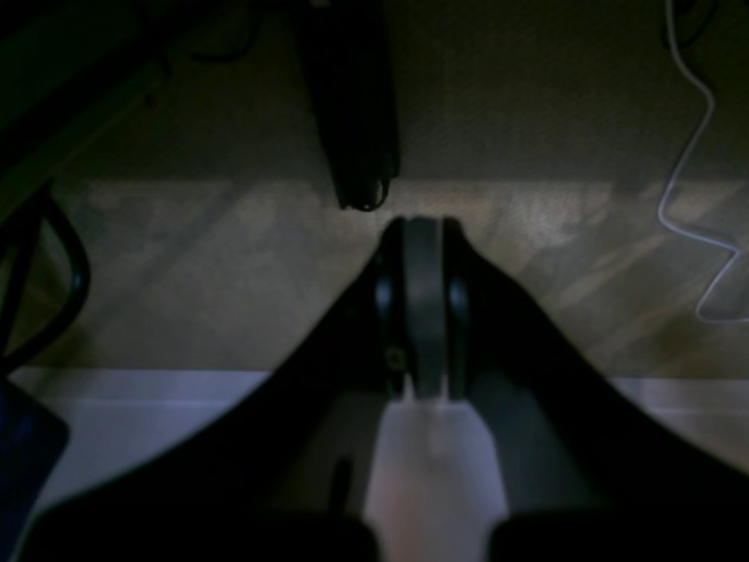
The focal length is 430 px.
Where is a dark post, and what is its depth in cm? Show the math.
Position in the image: (355, 102)
Opposite edges: (314, 110), (393, 92)
Span in pixels = √((393 - 314)² + (110 - 92)²) = 81 px
Real span ≈ 10.9 cm
Distance from the camera = focal length · real span / span in pixels = 430 · 10.9 / 81 = 57.9 cm
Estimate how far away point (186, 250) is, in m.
0.822
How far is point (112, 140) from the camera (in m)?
0.668
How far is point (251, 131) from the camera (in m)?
0.660
